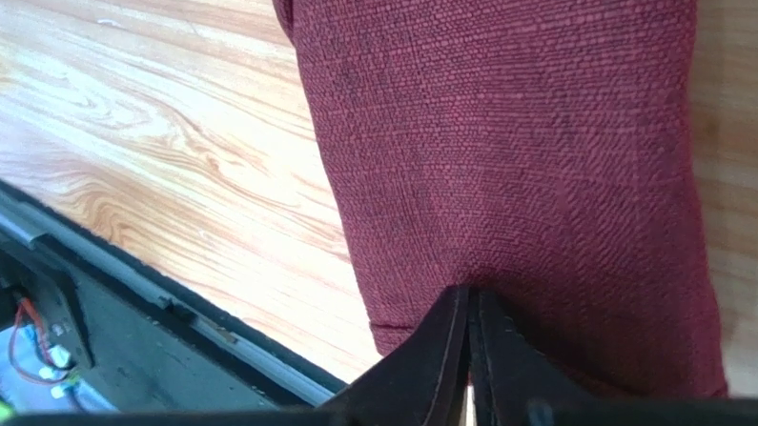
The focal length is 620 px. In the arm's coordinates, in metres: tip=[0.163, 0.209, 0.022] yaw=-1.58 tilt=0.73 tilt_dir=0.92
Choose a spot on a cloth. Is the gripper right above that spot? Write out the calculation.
Cloth: pixel (501, 106)
Going straight down, the gripper lands at: (499, 279)
Offset right in the image ≈ 0.015 m
Offset up in the image ≈ 0.052 m
Image right, in the arm's axes = (cos(yaw), sin(yaw)) = (cos(-1.58), sin(-1.58)) = (-0.009, -1.000)
Image up, in the arm's axes = (-sin(yaw), cos(yaw)) = (1.000, -0.009)
Move = offset right × image right + offset up × image up = 0.015 × (-0.009, -1.000) + 0.052 × (1.000, -0.009) = (0.052, -0.015) m
Target = tip + move = (0.163, 0.209) + (0.052, -0.015) = (0.215, 0.194) m
Length of the move = √(0.052² + (-0.015)²) = 0.054 m
Lined up (within 0.02 m)? 0.054 ≥ 0.02, so no
